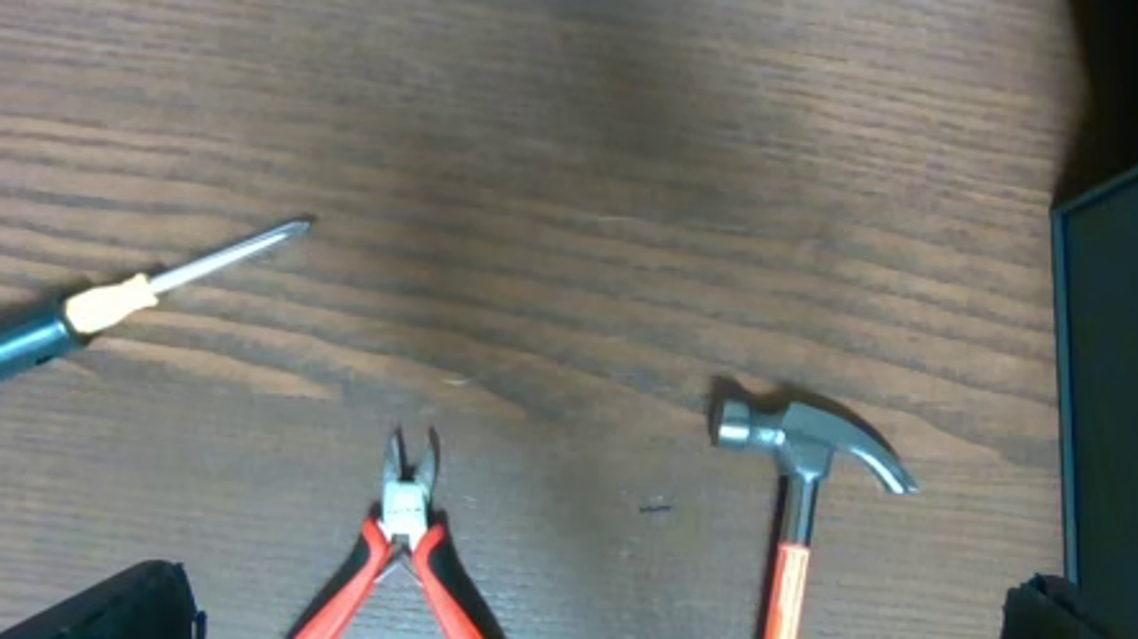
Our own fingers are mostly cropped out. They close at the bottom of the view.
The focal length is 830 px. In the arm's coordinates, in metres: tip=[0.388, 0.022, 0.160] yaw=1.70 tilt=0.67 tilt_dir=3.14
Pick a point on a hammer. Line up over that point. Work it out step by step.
Hammer: at (796, 532)
Spot straight below the gripper: (542, 541)
Error right in the picture ≈ 0.079 m
Error up in the picture ≈ 0.004 m
Picture right, in the arm's axes = (cos(yaw), sin(yaw)) = (cos(1.70), sin(1.70)) = (-0.129, 0.992)
Picture up, in the arm's axes = (-sin(yaw), cos(yaw)) = (-0.992, -0.129)
Move = error right * picture right + error up * picture up = 0.079 * (-0.129, 0.992) + 0.004 * (-0.992, -0.129) = (-0.014, 0.078) m
Goal = tip + move = (0.388, 0.022) + (-0.014, 0.078) = (0.374, 0.100) m
Length of the move = sqrt((-0.014)^2 + 0.078^2) = 0.079 m
Lined up already (within 0.02 m)? 0.079 >= 0.02, so no
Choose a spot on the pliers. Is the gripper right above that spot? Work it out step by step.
Pliers: at (461, 632)
Spot straight below the gripper: (542, 541)
Error right in the picture ≈ -0.022 m
Error up in the picture ≈ -0.025 m
Picture right, in the arm's axes = (cos(yaw), sin(yaw)) = (cos(1.70), sin(1.70)) = (-0.129, 0.992)
Picture up, in the arm's axes = (-sin(yaw), cos(yaw)) = (-0.992, -0.129)
Move = error right * picture right + error up * picture up = -0.022 * (-0.129, 0.992) + (-0.025) * (-0.992, -0.129) = (0.028, -0.019) m
Goal = tip + move = (0.388, 0.022) + (0.028, -0.019) = (0.416, 0.003) m
Length of the move = sqrt(0.028^2 + (-0.019)^2) = 0.034 m
Lined up (within 0.02 m)? 0.034 >= 0.02, so no
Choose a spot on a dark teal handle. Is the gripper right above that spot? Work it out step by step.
Dark teal handle: at (24, 336)
Spot straight below the gripper: (542, 541)
Error right in the picture ≈ -0.155 m
Error up in the picture ≈ 0.057 m
Picture right, in the arm's axes = (cos(yaw), sin(yaw)) = (cos(1.70), sin(1.70)) = (-0.129, 0.992)
Picture up, in the arm's axes = (-sin(yaw), cos(yaw)) = (-0.992, -0.129)
Move = error right * picture right + error up * picture up = -0.155 * (-0.129, 0.992) + 0.057 * (-0.992, -0.129) = (-0.037, -0.161) m
Goal = tip + move = (0.388, 0.022) + (-0.037, -0.161) = (0.351, -0.139) m
Length of the move = sqrt((-0.037)^2 + (-0.161)^2) = 0.165 m
Lined up (within 0.02 m)? 0.165 >= 0.02, so no
